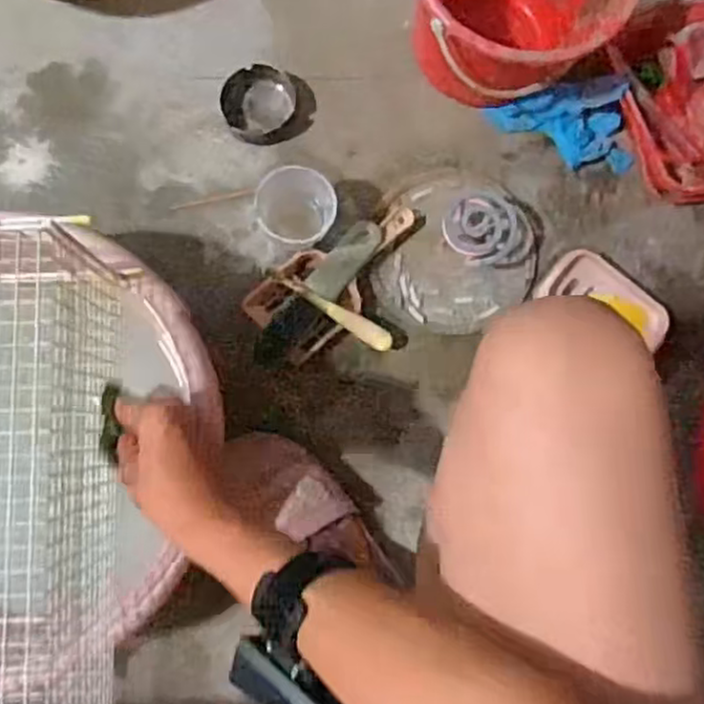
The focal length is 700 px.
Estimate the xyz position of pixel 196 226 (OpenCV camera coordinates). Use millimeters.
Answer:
(-162, -131, 701)

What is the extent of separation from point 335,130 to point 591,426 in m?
0.516

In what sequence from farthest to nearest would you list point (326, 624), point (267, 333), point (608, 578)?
1. point (267, 333)
2. point (326, 624)
3. point (608, 578)

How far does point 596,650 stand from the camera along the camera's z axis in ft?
1.021

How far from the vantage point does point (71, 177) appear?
0.702 meters

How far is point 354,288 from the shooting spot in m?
0.714

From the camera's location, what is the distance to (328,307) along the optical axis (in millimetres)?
691

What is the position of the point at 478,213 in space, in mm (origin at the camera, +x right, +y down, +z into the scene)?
(123, -141, 701)

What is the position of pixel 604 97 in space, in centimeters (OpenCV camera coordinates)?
(25.5, -26.3, 72.1)

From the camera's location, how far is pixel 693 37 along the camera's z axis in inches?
29.93

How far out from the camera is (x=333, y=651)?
363 millimetres

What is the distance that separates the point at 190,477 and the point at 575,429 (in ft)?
0.769

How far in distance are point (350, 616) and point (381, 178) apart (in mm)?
496

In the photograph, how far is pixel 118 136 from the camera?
2.318ft

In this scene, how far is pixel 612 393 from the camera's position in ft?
1.066

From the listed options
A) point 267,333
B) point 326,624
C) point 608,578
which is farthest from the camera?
point 267,333

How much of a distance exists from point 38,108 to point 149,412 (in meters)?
0.453

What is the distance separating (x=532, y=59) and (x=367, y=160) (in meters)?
0.196

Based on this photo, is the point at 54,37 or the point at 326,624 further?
the point at 54,37

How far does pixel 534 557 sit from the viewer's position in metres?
0.332

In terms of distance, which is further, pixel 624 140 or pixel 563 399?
pixel 624 140

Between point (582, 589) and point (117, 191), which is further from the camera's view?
point (117, 191)

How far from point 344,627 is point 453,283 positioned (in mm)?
449
